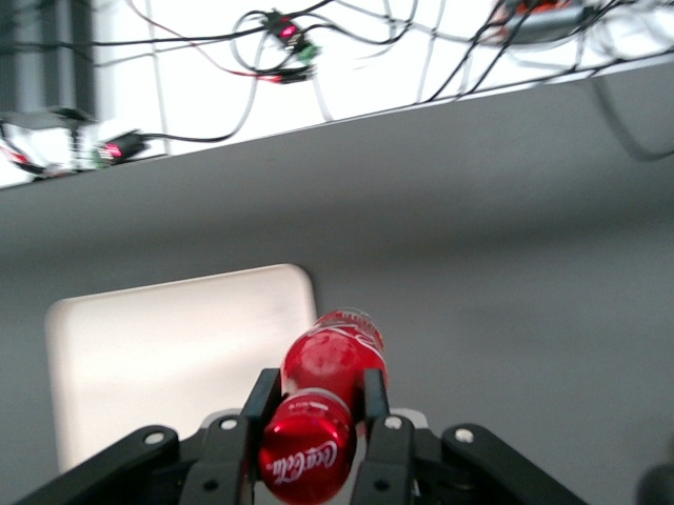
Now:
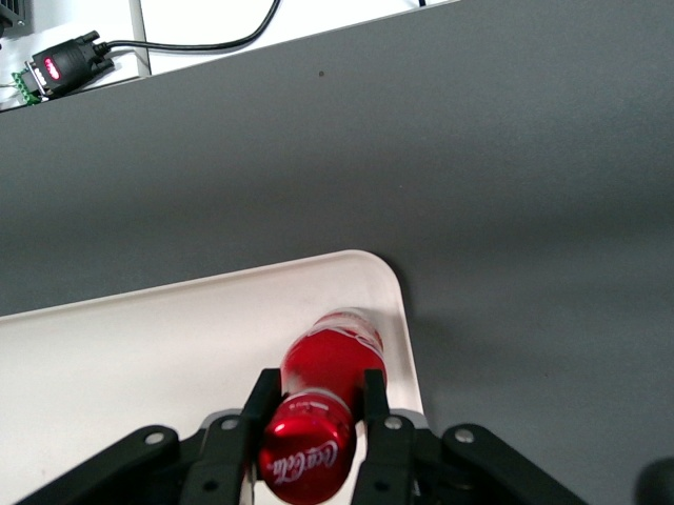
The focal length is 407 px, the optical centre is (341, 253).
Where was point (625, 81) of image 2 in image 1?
[437, 174]
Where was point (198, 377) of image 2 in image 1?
[197, 333]
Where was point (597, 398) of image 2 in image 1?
[411, 349]
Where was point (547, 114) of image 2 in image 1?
[394, 190]
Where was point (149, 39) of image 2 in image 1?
[169, 133]
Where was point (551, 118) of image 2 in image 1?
[396, 193]
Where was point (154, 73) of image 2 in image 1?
[173, 152]
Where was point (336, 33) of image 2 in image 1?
[279, 136]
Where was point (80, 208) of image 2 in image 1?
[129, 233]
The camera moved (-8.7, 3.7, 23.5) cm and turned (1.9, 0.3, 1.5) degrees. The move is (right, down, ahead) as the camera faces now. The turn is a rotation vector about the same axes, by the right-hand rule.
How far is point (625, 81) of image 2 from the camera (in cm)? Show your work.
Match in image 1: (437, 174)
Lens distortion: small
Corrected for the turn = (437, 174) rotated by (-1.9, -0.3, -1.5) degrees = (432, 186)
Shift in x = 432 - 625 = -193 px
Pixels from centre = 432 - 341 = 91 px
Depth = (focal length × move right - pixels from centre × move ahead) / shift = (407 × (-8.7) - 91 × 23.5) / (-193) = (-3540.9 - 2138.5) / (-193) = -5679.4 / (-193) = 29.4 cm
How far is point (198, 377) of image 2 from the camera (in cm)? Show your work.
Match in image 1: (197, 333)
Lens distortion: small
Corrected for the turn = (197, 333) rotated by (-1.9, -0.3, -1.5) degrees = (196, 351)
Shift in y = 351 - 377 = -26 px
Pixels from centre = 351 - 253 = 98 px
Depth = (focal length × move down - pixels from centre × move ahead) / shift = (407 × 3.7 - 98 × 23.5) / (-26) = (1505.9 - 2303) / (-26) = -797.1 / (-26) = 30.7 cm
